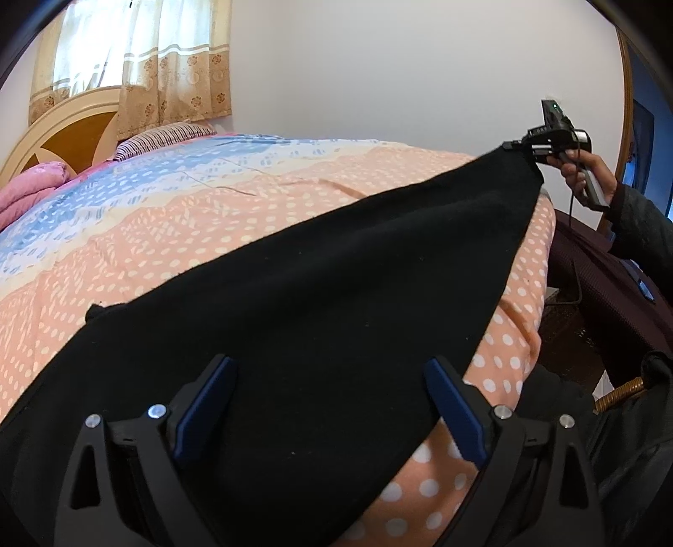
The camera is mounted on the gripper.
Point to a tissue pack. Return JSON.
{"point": null}
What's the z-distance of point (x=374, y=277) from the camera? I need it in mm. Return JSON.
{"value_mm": 159}
